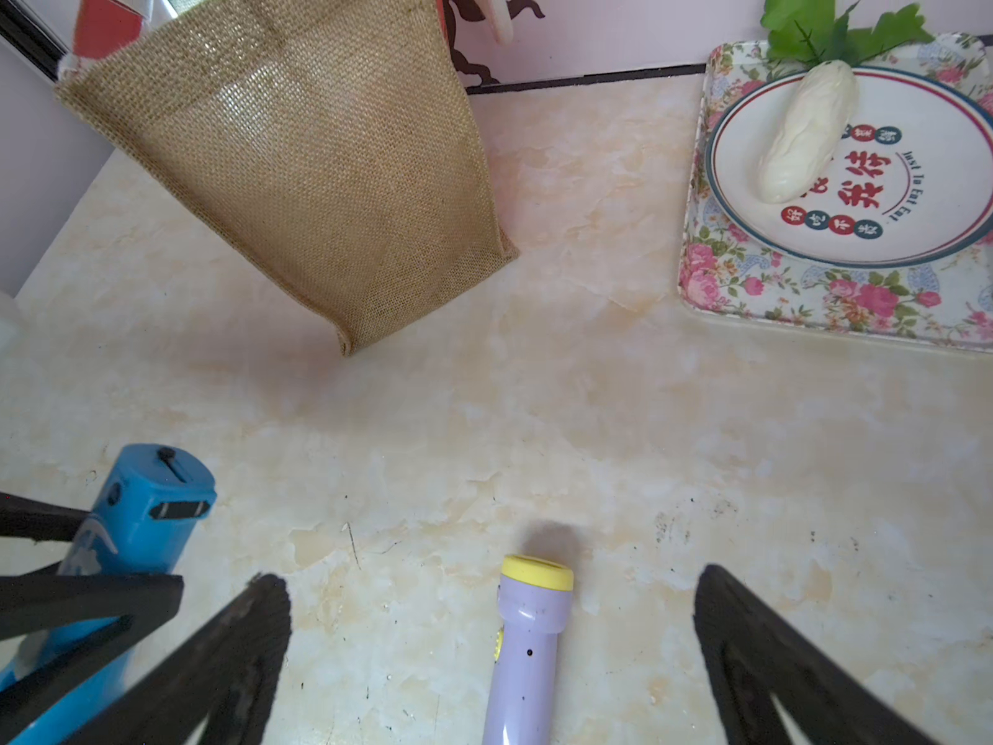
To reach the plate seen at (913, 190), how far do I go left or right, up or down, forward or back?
right: 12.9 inches, up: 2.0 inches, forward: 11.3 inches

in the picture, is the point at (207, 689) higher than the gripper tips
no

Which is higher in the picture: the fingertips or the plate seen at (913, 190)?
the plate seen at (913, 190)

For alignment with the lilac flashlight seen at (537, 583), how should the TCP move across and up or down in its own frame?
right: 1.0 inches, down: 5.3 inches

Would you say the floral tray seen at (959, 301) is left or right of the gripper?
right

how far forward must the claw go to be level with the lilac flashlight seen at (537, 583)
about 4.1 inches

